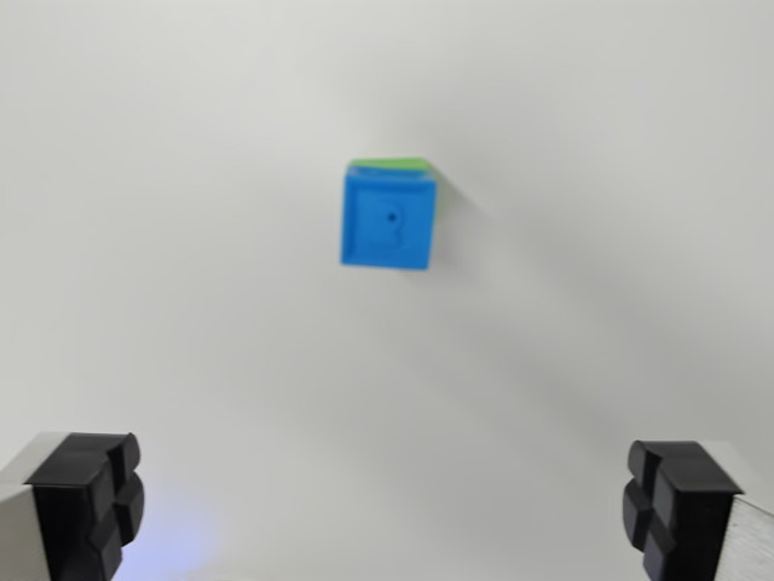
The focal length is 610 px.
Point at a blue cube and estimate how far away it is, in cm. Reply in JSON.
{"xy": [388, 219], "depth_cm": 35.7}
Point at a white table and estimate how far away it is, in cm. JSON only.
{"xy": [182, 242], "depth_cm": 46.7}
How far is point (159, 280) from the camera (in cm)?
47.5
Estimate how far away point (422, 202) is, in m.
0.355
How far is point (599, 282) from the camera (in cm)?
47.7
